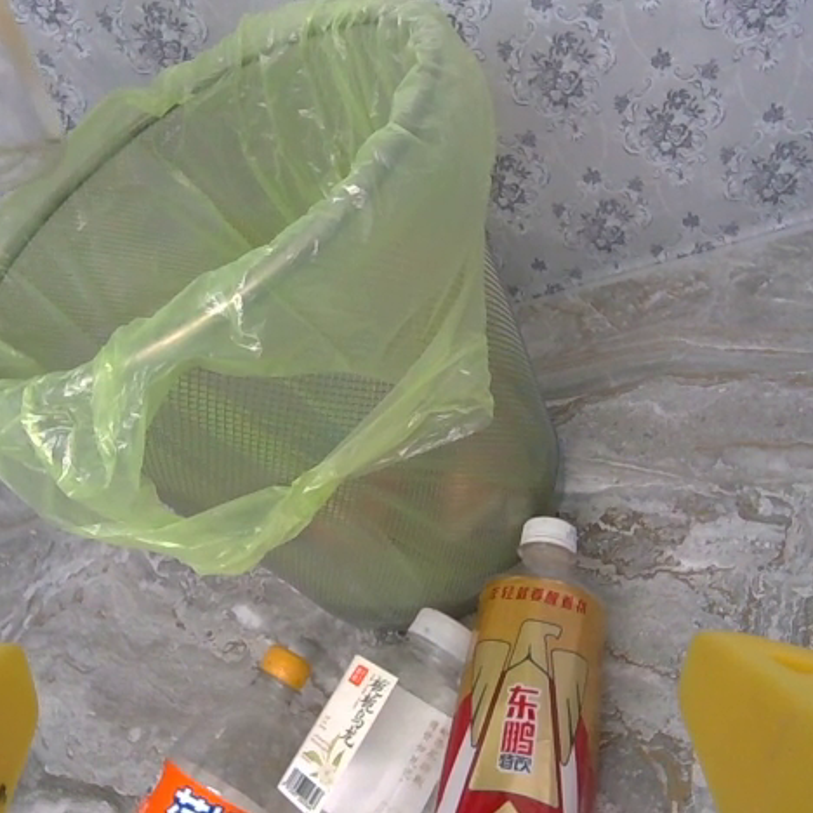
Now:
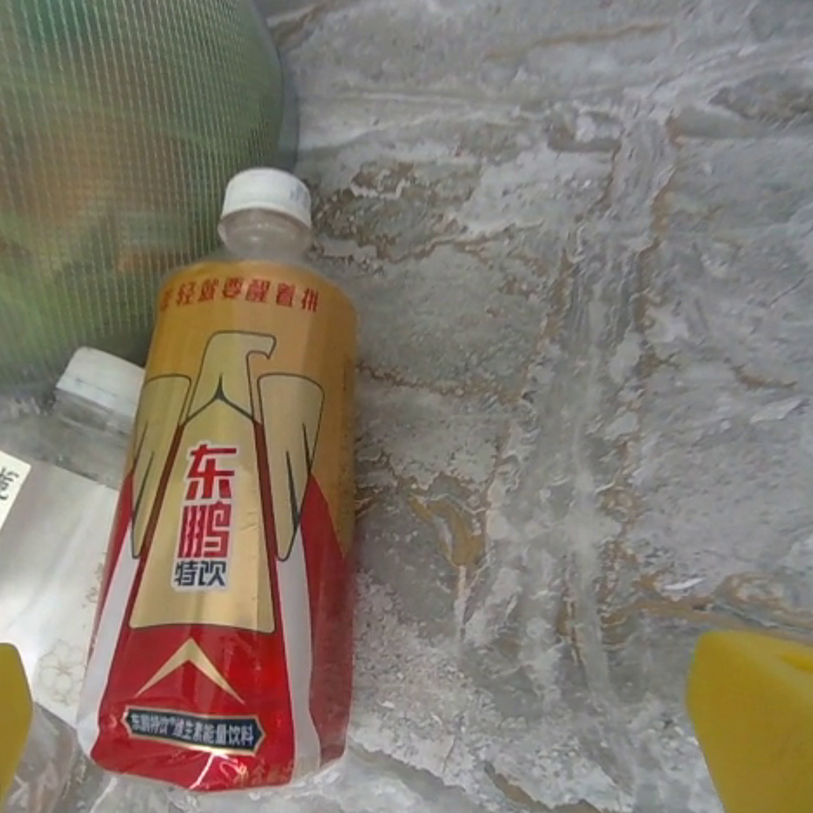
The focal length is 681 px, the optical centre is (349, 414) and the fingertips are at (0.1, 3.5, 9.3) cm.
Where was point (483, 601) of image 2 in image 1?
out of view
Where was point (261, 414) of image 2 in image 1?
[552, 672]
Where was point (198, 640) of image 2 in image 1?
[513, 803]
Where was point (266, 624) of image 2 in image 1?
[554, 802]
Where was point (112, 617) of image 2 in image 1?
[456, 781]
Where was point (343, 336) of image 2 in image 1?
[598, 630]
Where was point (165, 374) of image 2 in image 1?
[494, 639]
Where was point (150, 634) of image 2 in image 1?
[482, 795]
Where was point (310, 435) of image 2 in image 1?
[580, 690]
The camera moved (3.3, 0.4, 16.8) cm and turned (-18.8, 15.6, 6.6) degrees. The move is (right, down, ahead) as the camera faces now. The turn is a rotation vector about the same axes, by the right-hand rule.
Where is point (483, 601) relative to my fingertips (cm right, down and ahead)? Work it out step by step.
In image 1: out of view, so can't triangulate
Depth by eye ~ 20.8 cm
Right of the camera = (x - centre x) * depth / focal length = (483 - 349) * 20.8 / 681 = 4.1 cm
Down from the camera = (y - centre y) * depth / focal length = (601 - 414) * 20.8 / 681 = 5.7 cm
Offset = (right, down, depth) - fingertips = (4.1, 5.7, 20.8) - (0.1, 3.5, 9.3) = (4.0, 2.2, 11.5) cm
Between the fingers? no
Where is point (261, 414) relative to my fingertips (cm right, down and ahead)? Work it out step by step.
In image 1: (552, 672)
Lens distortion: small
Corrected for the turn = (552, 672) rotated by (18.8, -15.6, -6.6) degrees = (367, 419)
Shift in x = 367 - 261 = 106 px
Pixels from centre = 367 - 349 = 18 px
Depth = (focal length * move right - pixels from centre * move ahead) / shift = (681 * 3.3 - 18 * 16.8) / 106 = (2247.3 - 302.4) / 106 = 1944.9 / 106 = 18.3 cm
Right of the camera = (x - centre x) * depth / focal length = (261 - 349) * 18.3 / 681 = -2.4 cm
Down from the camera = (y - centre y) * depth / focal length = (414 - 414) * 18.3 / 681 = 0.0 cm
Offset = (right, down, depth) - fingertips = (-2.4, 0.0, 18.3) - (0.1, 3.5, 9.3) = (-2.5, -3.5, 9.0) cm
Between the fingers? no
